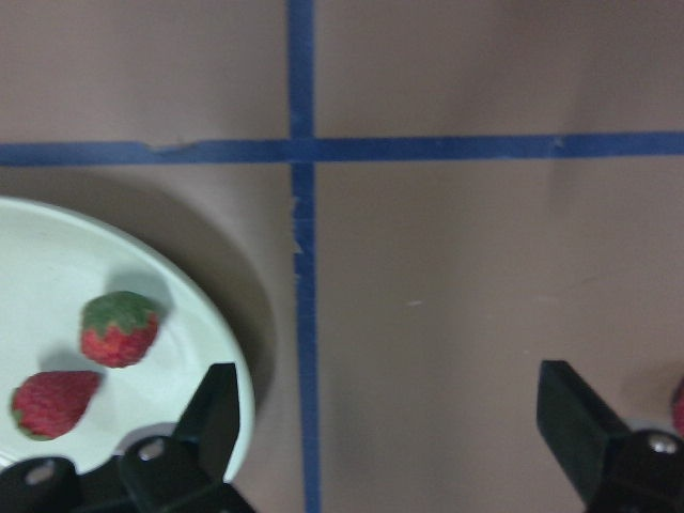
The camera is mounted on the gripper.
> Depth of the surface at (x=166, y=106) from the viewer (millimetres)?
190 millimetres
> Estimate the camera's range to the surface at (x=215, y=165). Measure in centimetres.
20.0 centimetres
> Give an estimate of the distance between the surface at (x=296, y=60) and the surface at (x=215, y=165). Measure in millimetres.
52 millimetres
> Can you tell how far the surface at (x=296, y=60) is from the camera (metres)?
0.182 metres
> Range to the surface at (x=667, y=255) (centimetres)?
21.7 centimetres
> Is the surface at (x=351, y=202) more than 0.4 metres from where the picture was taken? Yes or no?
No
